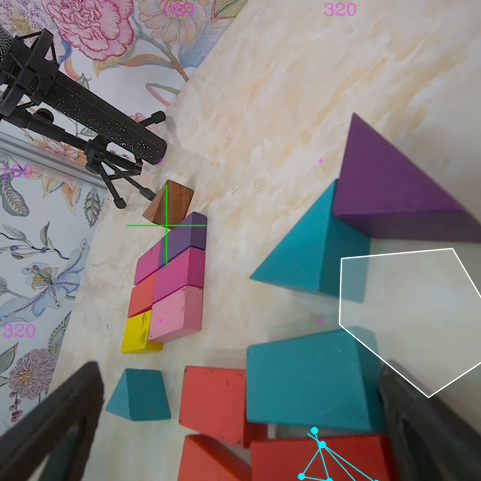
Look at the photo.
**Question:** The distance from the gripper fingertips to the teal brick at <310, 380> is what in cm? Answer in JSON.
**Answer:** {"answer_cm": 3.1}

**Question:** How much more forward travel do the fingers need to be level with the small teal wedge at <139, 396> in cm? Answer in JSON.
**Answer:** {"answer_cm": 6.6}

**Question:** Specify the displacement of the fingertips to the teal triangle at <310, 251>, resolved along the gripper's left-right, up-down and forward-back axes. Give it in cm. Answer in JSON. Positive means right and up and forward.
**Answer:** {"right_cm": 2.6, "up_cm": 2.8, "forward_cm": 3.1}

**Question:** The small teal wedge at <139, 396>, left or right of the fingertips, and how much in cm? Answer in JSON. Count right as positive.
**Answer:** {"right_cm": -7.3}

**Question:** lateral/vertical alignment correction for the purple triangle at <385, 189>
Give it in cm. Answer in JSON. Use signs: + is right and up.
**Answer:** {"right_cm": 4.7, "up_cm": 5.4}

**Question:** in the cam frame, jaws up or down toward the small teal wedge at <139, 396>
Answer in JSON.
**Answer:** {"answer": "down"}

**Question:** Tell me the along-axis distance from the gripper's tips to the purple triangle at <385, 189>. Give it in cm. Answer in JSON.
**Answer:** {"answer_cm": 2.6}

